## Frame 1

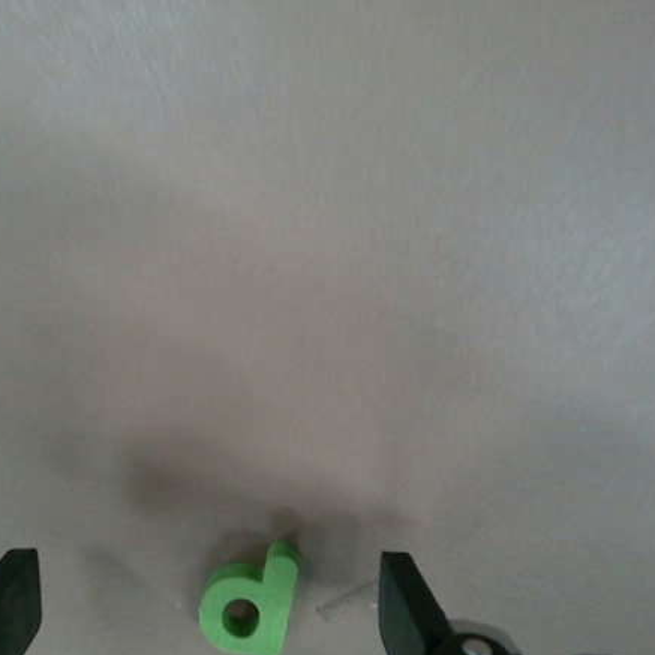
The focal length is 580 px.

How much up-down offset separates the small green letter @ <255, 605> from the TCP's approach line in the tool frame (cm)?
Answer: Approximately 0.1 cm down.
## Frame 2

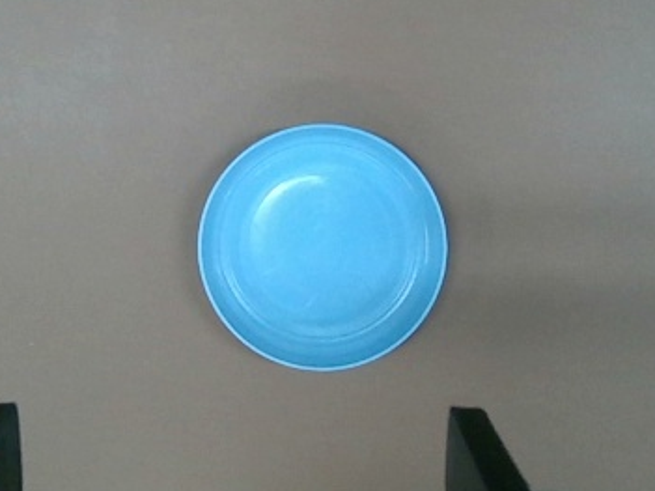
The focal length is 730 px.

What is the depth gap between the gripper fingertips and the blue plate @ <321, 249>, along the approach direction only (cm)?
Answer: Something like 43.5 cm.
